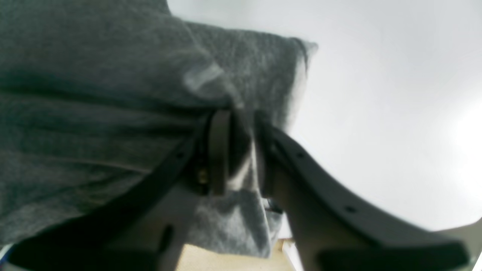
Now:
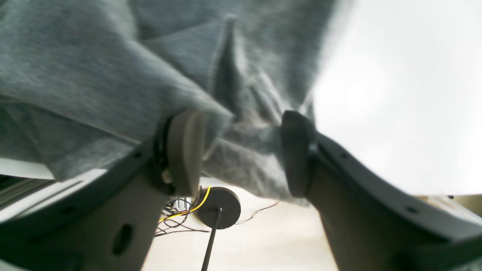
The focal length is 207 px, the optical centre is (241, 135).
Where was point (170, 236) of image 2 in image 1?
hidden
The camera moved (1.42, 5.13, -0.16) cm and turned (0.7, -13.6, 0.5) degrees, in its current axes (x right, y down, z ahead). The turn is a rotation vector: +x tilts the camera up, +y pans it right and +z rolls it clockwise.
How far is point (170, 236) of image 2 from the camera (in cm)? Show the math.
Same point in image 1: hidden, so can't triangulate
Depth: about 112.2 cm
